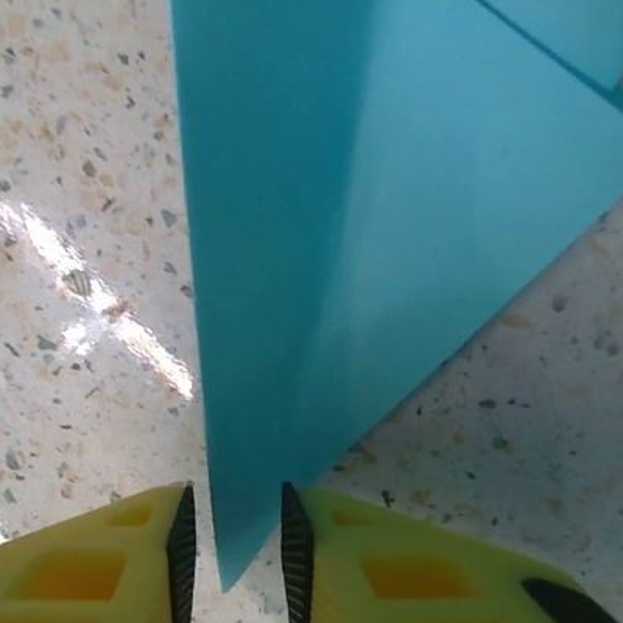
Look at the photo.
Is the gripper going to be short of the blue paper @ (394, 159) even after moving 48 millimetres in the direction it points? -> No
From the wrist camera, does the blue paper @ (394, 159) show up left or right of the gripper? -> right
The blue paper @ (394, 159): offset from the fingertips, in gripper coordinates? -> Right by 23 millimetres, up by 49 millimetres, forward by 23 millimetres
